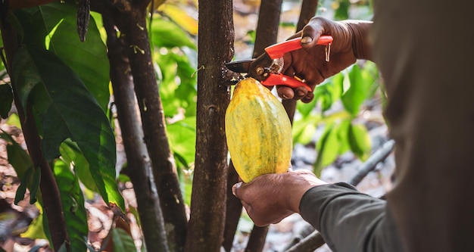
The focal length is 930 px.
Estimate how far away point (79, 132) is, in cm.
166.7
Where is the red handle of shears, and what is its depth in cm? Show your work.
Position in the image: (292, 46)
Opposite edges: (265, 51), (332, 37)
Apparent size = sqrt((332 - 265)^2 + (51 - 37)^2) = 68 px
Actual size ≈ 12.0 cm
Depth = focal length * actual size / apparent size = 930 * 12.0 / 68 = 164.1 cm
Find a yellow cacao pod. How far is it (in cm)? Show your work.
Position in the image: (257, 131)
Opposite edges: (248, 78), (264, 173)
Apparent size = sqrt((264 - 248)^2 + (173 - 78)^2) = 96 px
Actual size ≈ 16.2 cm
Depth = focal length * actual size / apparent size = 930 * 16.2 / 96 = 156.9 cm
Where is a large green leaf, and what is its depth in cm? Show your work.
Position in the image: (67, 115)
Opposite edges: (22, 47), (123, 206)
Apparent size = sqrt((123 - 22)^2 + (206 - 47)^2) = 188 px
Actual size ≈ 34.3 cm
Depth = focal length * actual size / apparent size = 930 * 34.3 / 188 = 169.7 cm
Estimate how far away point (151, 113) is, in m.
1.848
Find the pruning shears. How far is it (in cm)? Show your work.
Position in the image: (275, 63)
Opposite edges: (232, 71), (330, 48)
Apparent size = sqrt((330 - 232)^2 + (71 - 48)^2) = 101 px
Actual size ≈ 18.0 cm
Depth = focal length * actual size / apparent size = 930 * 18.0 / 101 = 165.7 cm
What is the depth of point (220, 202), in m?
1.706
